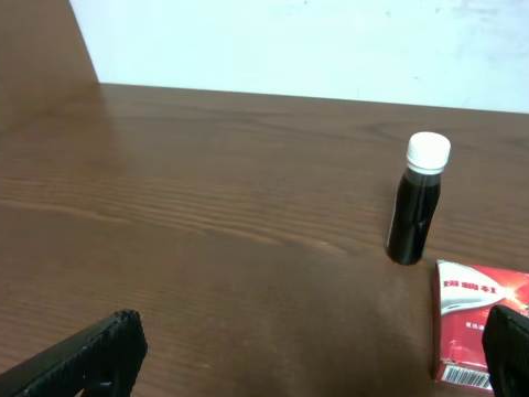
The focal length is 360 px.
Q: To get the bottle seen at (429, 145) onto the red box seen at (473, 287), is the required image direction down or up? Return JSON.
A: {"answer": "down"}
Q: gripper goes 0.35 m forward, fingertips past the bottle seen at (429, 145)? Return JSON.
A: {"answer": true}
Q: which direction should the gripper slide sideways so it gets farther from the red box seen at (473, 287)? Return JSON.
A: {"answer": "left"}
